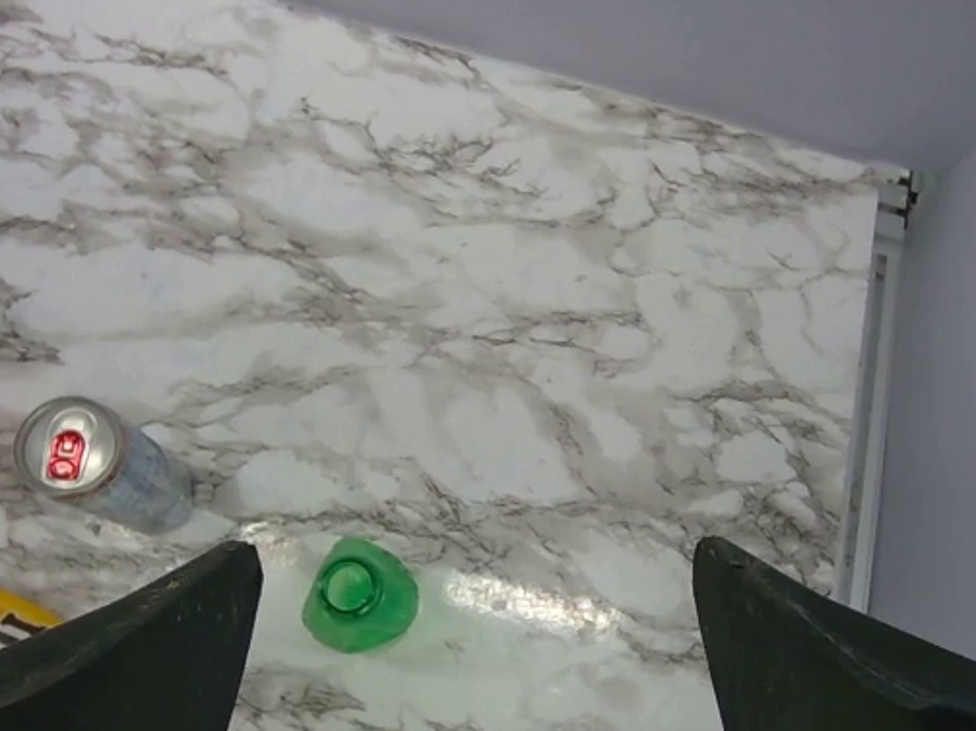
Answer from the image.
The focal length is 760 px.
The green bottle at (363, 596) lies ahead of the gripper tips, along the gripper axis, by 10.6 cm.
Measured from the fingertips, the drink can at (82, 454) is 30.0 cm away.
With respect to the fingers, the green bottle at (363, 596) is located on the left.
